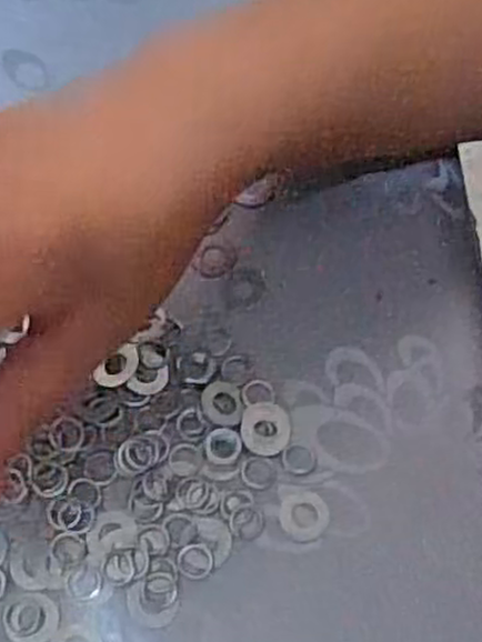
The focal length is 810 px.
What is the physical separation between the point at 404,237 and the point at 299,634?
0.153m

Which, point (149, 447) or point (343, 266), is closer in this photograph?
point (149, 447)

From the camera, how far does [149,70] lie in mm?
237

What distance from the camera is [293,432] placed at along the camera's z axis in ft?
0.892

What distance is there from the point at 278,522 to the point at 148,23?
0.708 feet

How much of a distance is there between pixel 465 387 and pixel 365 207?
7.9 cm

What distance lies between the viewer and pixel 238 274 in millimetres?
298

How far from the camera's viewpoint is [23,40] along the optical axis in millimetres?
349

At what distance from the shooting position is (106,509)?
0.845 feet

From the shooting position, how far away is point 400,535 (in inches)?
10.16

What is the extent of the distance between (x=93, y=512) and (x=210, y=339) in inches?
2.83

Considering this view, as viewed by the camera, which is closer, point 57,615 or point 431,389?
point 57,615

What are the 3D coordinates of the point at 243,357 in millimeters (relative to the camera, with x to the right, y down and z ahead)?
(1, 13, 284)

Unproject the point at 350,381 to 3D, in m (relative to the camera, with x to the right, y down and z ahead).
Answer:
(0.039, 0.022, 0.284)

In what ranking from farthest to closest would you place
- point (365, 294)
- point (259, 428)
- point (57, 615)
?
1. point (365, 294)
2. point (259, 428)
3. point (57, 615)

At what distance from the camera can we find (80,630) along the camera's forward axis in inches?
9.50

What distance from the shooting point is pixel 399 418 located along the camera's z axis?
27.8cm

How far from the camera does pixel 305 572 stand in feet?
0.826

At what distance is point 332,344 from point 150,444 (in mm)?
74

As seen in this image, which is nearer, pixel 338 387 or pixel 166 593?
pixel 166 593

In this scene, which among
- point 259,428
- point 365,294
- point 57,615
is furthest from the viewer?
point 365,294

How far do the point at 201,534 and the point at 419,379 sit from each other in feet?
0.310

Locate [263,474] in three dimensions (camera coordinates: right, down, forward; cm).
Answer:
(0.8, 5.1, 26.5)
